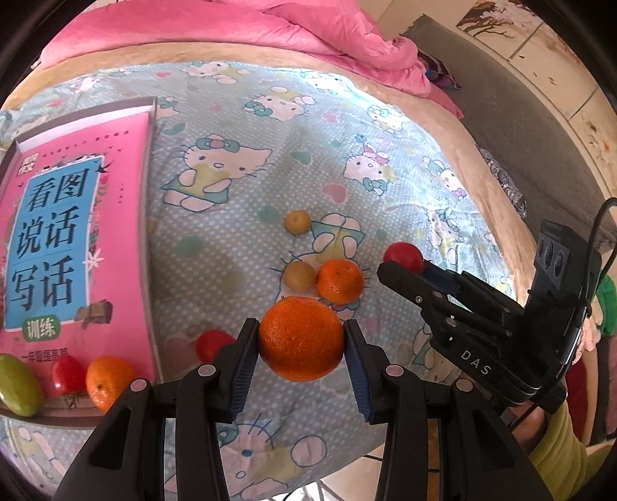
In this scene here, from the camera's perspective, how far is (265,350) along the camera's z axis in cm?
10.1

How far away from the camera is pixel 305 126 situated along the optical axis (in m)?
0.303

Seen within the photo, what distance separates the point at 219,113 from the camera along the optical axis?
252 mm

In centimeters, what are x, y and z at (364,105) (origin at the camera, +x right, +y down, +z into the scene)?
(13.4, -35.2, 43.1)

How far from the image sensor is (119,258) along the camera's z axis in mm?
141

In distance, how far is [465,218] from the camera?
386 mm

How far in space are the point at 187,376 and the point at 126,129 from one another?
0.268m

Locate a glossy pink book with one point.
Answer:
(77, 231)

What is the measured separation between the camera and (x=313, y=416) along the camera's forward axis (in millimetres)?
158

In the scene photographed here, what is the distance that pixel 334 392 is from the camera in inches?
6.75

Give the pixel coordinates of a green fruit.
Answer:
[17, 385]

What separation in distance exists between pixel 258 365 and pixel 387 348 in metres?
0.118

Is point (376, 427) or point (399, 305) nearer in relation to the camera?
point (376, 427)

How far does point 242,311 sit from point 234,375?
102 millimetres

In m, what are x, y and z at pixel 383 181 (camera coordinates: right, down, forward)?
(0.114, -0.118, 0.313)

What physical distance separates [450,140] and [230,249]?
31.53 inches

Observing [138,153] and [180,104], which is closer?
[138,153]

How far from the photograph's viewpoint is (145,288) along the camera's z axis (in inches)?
5.38

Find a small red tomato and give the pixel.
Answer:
[67, 374]

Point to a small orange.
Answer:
(108, 381)
